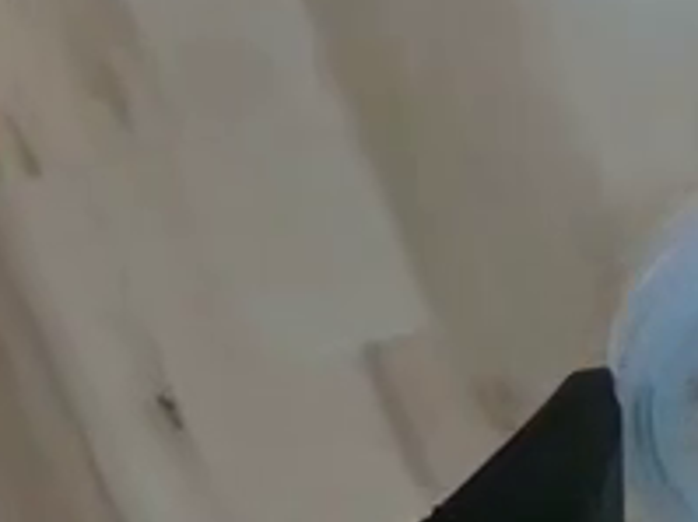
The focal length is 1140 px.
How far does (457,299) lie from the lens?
12.36 inches

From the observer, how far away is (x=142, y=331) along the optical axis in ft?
1.070

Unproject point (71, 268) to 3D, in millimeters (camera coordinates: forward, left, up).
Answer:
(325, 69, -2)

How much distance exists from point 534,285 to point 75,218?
0.120 metres

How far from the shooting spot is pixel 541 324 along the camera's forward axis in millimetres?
312

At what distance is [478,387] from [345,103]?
85 mm

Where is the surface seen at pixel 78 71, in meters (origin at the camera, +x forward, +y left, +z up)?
(0.315, 0.066, 0.048)

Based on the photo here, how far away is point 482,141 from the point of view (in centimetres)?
30.5

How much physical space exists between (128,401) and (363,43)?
0.115m

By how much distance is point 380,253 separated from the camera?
31.4cm

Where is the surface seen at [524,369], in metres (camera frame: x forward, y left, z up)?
(0.316, -0.048, -0.030)

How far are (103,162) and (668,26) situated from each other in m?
0.197

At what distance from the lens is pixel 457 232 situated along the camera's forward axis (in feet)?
1.019

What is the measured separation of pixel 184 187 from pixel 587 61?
0.179 metres

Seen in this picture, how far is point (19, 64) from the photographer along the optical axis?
0.316 meters

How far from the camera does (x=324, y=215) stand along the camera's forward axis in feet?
1.031

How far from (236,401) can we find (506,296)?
0.078 metres

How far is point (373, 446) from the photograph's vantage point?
12.79 inches
